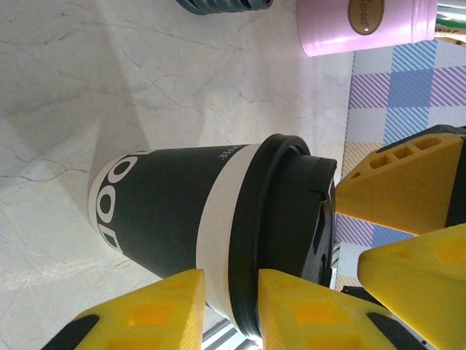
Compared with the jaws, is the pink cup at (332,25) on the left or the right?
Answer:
right
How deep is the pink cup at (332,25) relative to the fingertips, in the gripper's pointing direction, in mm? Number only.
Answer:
345
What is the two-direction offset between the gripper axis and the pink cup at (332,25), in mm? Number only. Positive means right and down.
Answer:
[134, -86]
